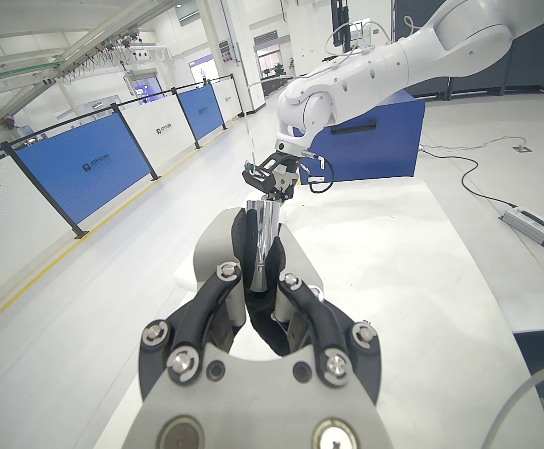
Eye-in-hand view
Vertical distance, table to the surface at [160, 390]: 300 mm
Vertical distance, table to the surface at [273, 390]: 291 mm
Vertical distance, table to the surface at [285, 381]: 290 mm
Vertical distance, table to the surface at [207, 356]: 295 mm
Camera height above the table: 357 mm
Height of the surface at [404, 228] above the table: 0 mm
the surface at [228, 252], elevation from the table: 294 mm
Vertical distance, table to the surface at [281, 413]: 292 mm
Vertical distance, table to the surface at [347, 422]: 287 mm
